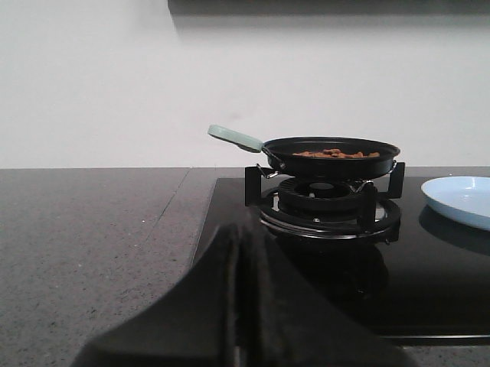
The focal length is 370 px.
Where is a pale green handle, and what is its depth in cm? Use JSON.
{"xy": [233, 137], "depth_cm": 39.5}
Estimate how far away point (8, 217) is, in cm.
49.8
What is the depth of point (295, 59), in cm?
70.0
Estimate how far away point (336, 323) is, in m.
0.067
